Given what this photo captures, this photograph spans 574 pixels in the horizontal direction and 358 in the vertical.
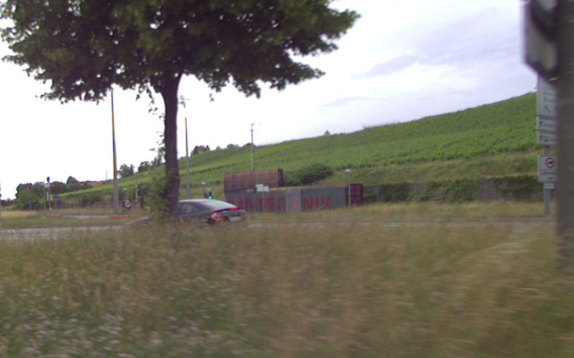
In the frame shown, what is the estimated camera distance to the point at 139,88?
969 centimetres

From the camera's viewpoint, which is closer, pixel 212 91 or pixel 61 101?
pixel 61 101

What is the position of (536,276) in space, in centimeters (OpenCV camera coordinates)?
(159, 63, 429)

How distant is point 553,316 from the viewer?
13.9 feet

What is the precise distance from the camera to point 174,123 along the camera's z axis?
10.1 meters

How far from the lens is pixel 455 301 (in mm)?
4514

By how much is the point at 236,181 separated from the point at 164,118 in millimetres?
64757

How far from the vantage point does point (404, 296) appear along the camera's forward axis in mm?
5002

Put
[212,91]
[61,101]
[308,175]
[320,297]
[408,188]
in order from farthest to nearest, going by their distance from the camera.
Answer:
[308,175], [408,188], [212,91], [61,101], [320,297]

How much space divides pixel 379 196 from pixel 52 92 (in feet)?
193

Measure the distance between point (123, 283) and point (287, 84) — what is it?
4922 mm

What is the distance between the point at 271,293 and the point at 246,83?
470 centimetres

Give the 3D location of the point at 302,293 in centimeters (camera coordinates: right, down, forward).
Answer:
(12, 99, 543)

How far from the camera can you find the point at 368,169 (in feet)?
240

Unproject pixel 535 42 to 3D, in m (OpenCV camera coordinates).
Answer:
(1.98, -1.07, 5.48)

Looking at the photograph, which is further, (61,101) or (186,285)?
(61,101)

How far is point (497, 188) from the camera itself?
5785 centimetres

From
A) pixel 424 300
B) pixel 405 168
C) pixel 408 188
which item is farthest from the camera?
pixel 405 168

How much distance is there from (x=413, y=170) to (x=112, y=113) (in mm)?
32771

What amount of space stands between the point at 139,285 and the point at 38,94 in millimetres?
5243

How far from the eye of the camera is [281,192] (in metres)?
70.0

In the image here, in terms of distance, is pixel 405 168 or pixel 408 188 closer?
pixel 408 188

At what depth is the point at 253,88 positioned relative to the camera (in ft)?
32.8
